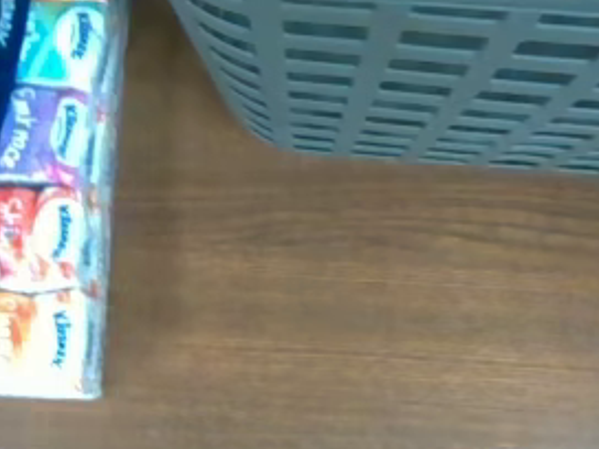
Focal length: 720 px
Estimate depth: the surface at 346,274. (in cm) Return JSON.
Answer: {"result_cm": 42}
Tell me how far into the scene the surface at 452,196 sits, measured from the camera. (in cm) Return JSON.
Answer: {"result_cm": 43}
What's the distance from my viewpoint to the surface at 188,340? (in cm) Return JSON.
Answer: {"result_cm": 41}
